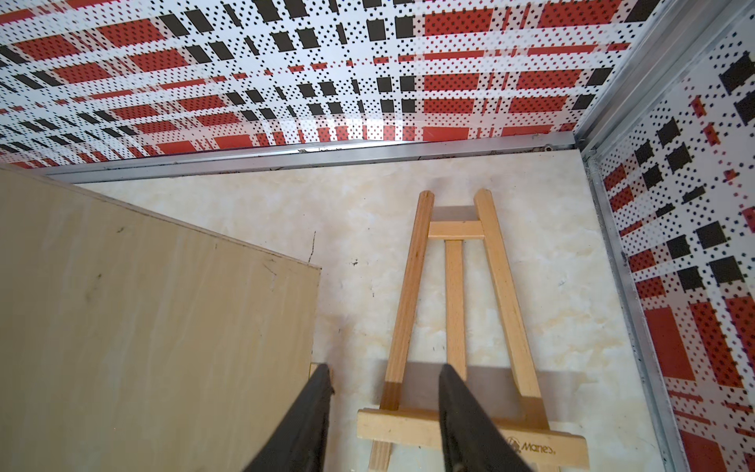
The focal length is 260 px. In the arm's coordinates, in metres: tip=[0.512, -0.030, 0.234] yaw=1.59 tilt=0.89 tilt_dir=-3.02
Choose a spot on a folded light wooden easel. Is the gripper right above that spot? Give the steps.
Folded light wooden easel: at (455, 294)
Where the gripper would land: (403, 368)
Error right in the image: about 0.059 m
Error up in the image: about 0.072 m
Image right, in the arm's axes = (cos(yaw), sin(yaw)) = (cos(1.59), sin(1.59)) = (-0.019, 1.000)
Image up, in the arm's axes = (-sin(yaw), cos(yaw)) = (-1.000, -0.019)
Move = error right * image right + error up * image up = 0.059 * (-0.019, 1.000) + 0.072 * (-1.000, -0.019) = (-0.073, 0.058) m
New position = tip + move = (0.512, -0.030) + (-0.073, 0.058) = (0.439, 0.028) m
Distance to move = sqrt((-0.073)^2 + 0.058^2) = 0.093 m
Lined up (within 0.02 m)? 0.093 >= 0.02, so no
